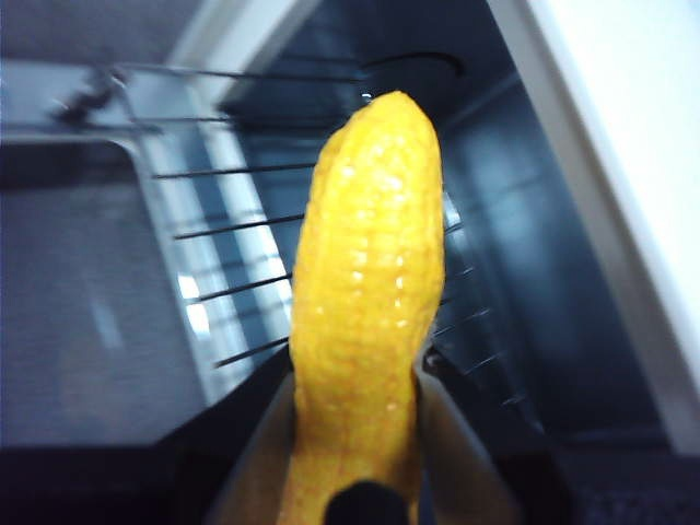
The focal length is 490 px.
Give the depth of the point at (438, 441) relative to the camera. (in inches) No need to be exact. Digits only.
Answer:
4
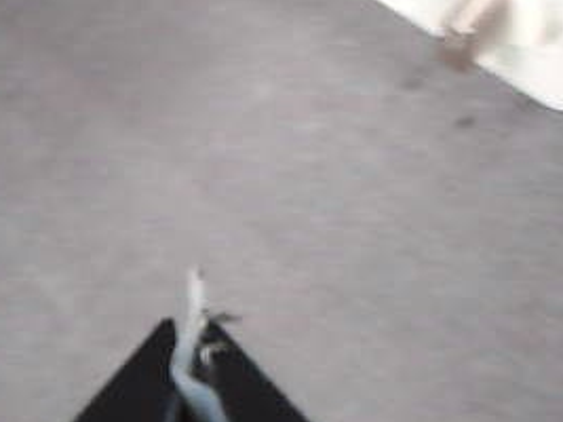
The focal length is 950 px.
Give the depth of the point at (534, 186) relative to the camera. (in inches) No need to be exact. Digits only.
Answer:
14
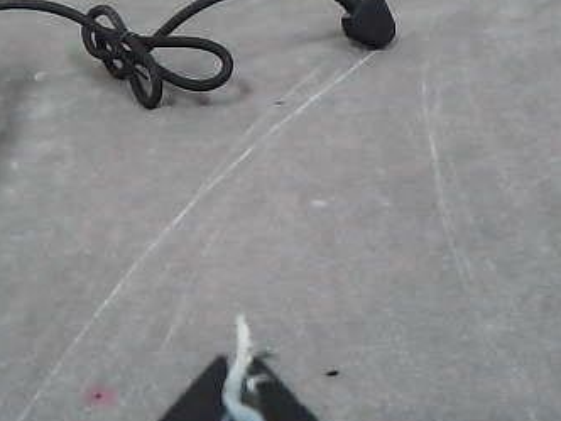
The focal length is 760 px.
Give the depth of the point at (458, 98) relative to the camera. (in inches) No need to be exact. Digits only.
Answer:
19
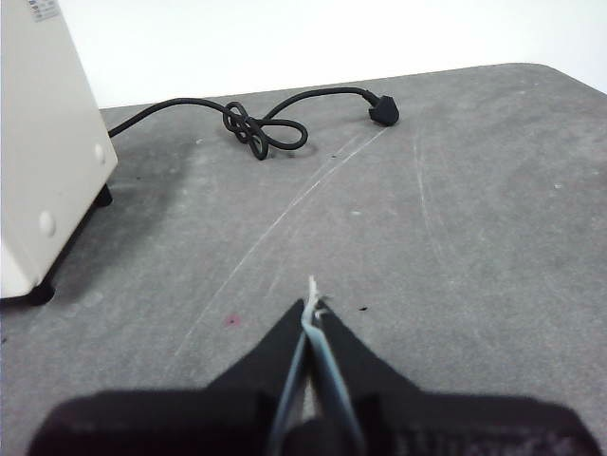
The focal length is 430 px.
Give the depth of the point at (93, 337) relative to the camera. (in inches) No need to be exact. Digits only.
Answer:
11
